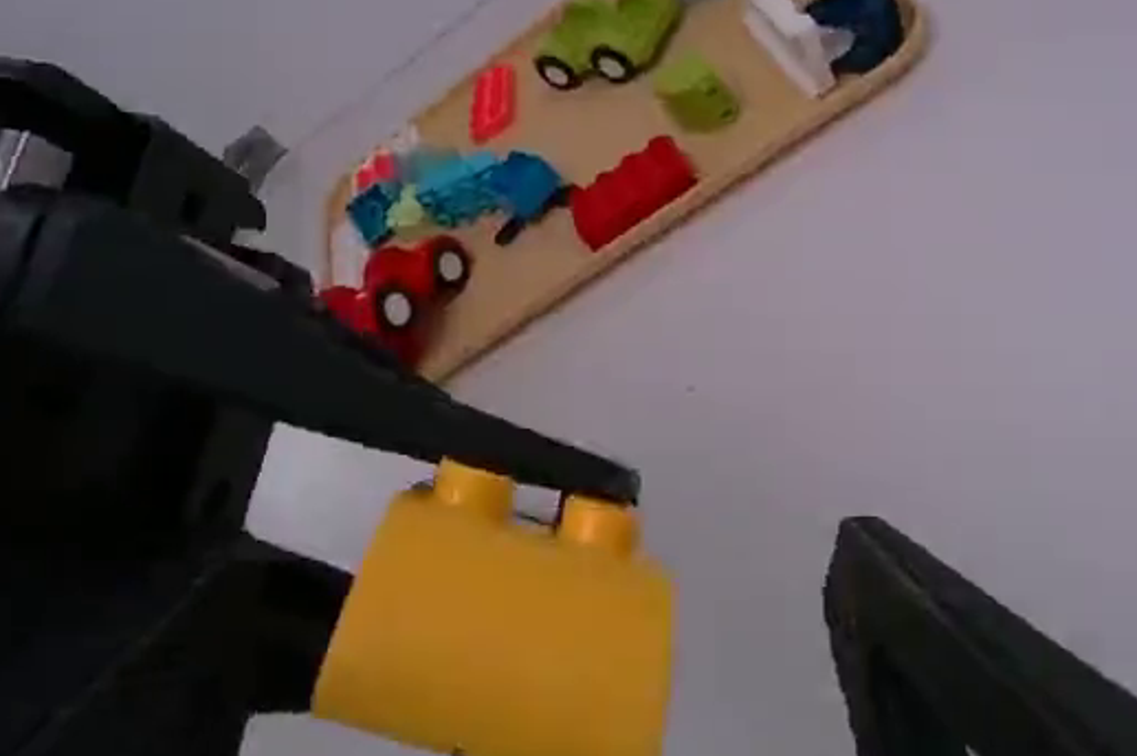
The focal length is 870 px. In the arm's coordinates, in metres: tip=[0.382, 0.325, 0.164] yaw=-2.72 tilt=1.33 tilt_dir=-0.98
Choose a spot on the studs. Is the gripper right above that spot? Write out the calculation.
Studs: at (599, 524)
Going straight down, the gripper lands at: (548, 570)
Error right in the image ~ 0.005 m
Error up in the image ~ 0.006 m
Image right, in the arm's axes = (cos(yaw), sin(yaw)) = (cos(-2.72), sin(-2.72)) = (-0.912, -0.409)
Image up, in the arm's axes = (-sin(yaw), cos(yaw)) = (0.409, -0.912)
Move = error right * image right + error up * image up = 0.005 * (-0.912, -0.409) + 0.006 * (0.409, -0.912) = (-0.002, -0.008) m
New position = tip + move = (0.382, 0.325) + (-0.002, -0.008) = (0.380, 0.317) m
Length of the move = sqrt((-0.002)**2 + (-0.008)**2) = 0.008 m
Lined up (within 0.02 m)? 0.008 < 0.02, so yes
